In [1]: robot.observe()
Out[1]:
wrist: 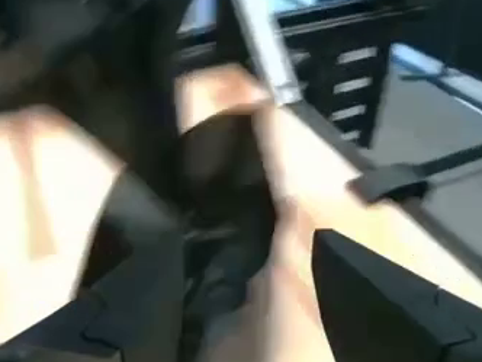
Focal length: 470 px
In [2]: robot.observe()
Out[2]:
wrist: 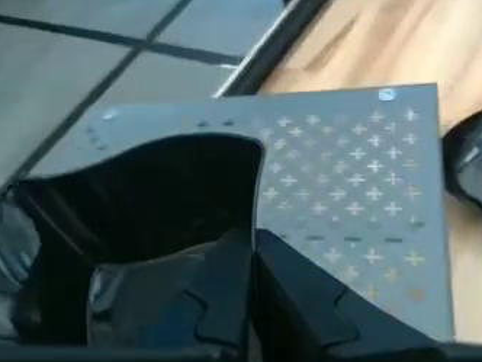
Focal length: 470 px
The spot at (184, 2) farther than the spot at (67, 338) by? ~2316 millimetres
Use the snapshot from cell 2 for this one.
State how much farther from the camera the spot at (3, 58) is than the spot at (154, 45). ~355 millimetres
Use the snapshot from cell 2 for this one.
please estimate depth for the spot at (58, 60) ~2456 millimetres
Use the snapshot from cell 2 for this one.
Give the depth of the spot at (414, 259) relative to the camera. ~194 millimetres
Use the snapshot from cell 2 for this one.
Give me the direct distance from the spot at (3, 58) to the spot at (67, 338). ~2913 millimetres
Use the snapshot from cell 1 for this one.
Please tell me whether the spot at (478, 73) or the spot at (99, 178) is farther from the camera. the spot at (478, 73)
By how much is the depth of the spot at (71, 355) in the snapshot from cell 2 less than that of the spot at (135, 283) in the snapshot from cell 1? 42 millimetres
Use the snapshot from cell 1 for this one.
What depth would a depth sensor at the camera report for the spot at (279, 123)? ~439 millimetres
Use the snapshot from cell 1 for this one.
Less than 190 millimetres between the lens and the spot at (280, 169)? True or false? false
